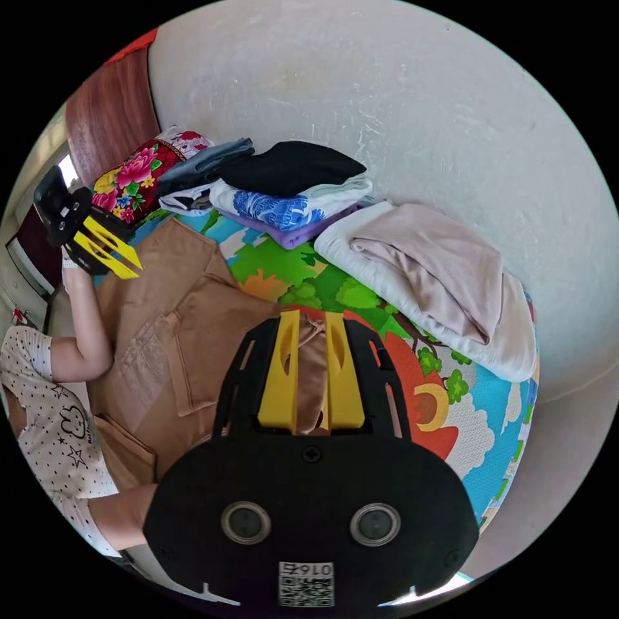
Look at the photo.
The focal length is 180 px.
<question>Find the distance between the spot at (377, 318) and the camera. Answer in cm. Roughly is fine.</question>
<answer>31 cm.</answer>
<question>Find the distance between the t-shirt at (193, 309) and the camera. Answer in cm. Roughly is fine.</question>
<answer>33 cm.</answer>
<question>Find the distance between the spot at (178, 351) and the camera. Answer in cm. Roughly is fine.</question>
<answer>28 cm.</answer>
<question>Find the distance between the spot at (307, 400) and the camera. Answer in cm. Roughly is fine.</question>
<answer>25 cm.</answer>
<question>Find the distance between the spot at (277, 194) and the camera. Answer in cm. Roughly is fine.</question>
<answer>32 cm.</answer>
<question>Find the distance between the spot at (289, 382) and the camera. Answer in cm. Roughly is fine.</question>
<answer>7 cm.</answer>
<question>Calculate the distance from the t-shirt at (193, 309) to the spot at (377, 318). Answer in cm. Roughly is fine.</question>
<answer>36 cm.</answer>
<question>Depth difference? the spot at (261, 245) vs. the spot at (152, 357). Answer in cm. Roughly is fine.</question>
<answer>15 cm.</answer>
